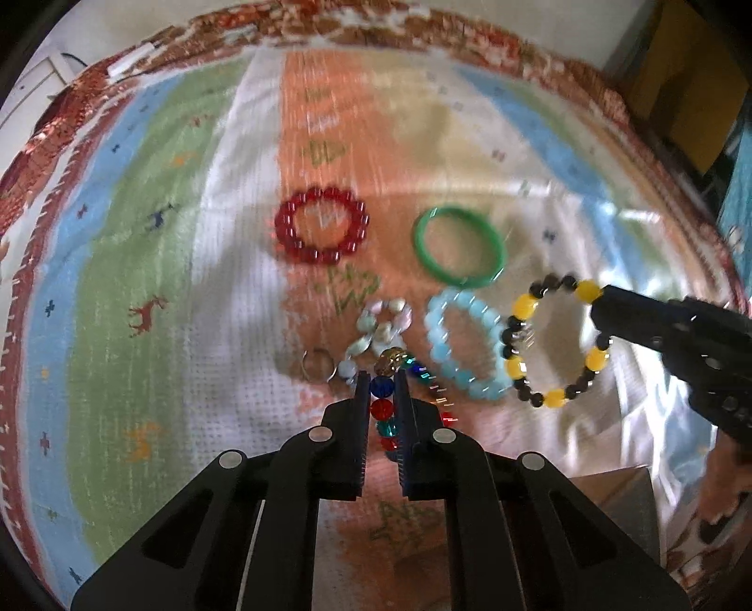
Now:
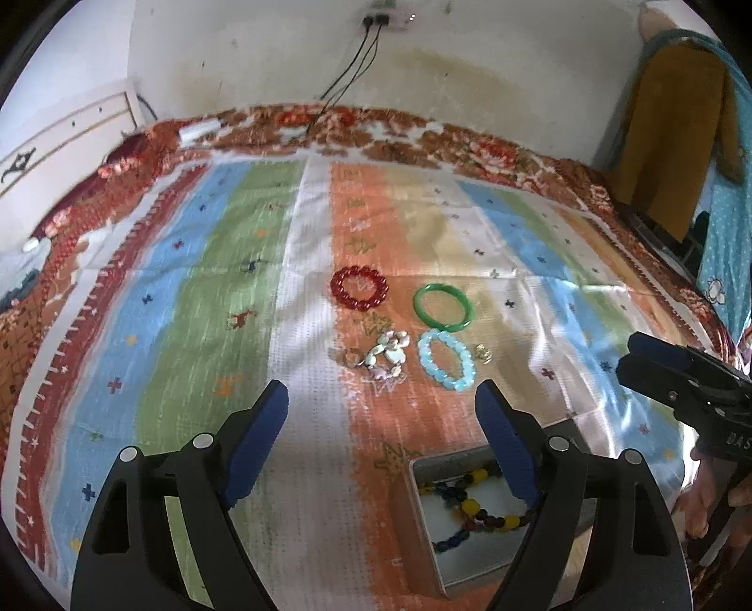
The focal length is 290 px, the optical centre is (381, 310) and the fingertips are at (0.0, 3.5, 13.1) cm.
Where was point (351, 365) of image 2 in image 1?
[317, 380]
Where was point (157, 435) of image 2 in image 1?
[96, 519]
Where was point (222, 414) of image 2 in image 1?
[147, 494]
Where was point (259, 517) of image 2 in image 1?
out of view
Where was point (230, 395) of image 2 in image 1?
[148, 458]
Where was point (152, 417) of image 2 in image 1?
[82, 496]
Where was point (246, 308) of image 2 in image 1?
[152, 294]
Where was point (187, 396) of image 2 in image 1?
[104, 463]
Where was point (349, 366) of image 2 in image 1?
[314, 381]
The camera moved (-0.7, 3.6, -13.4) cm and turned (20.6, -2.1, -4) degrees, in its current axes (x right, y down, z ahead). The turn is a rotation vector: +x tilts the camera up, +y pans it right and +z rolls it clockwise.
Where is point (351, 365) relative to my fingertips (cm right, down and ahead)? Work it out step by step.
Match in image 1: (317, 380)
Lens distortion: small
Corrected for the turn = (317, 380) rotated by (-20.6, 2.1, 4) degrees = (309, 500)
Parallax in y = 500 - 365 = 135 px
Pixels from centre = 500 - 310 = 190 px
Depth = (focal length · move down - pixels from centre · move ahead) / parallax = (290 · 3.6 - 190 · (-13.4)) / 135 = (1044 - (-2546)) / 135 = 3590 / 135 = 26.6 cm
Right of the camera ≈ -2.7 cm
Down from the camera ≈ 5.2 cm
From the fingertips = (right, down, depth) - fingertips = (-2.7, 5.2, 26.6) - (0.0, 3.5, 13.1) = (-2.7, 1.7, 13.5) cm
Is that point where the fingertips would close? no
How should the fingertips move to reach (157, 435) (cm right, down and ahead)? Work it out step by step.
Match in image 1: (96, 519)
Lens distortion: too large to triangulate
Estimated depth ≈ 16.8 cm
Right of the camera ≈ -18.5 cm
Down from the camera ≈ 10.3 cm
From the fingertips = (right, down, depth) - fingertips = (-18.5, 10.3, 16.8) - (0.0, 3.5, 13.1) = (-18.5, 6.8, 3.7) cm
Is that point where the fingertips would close? no
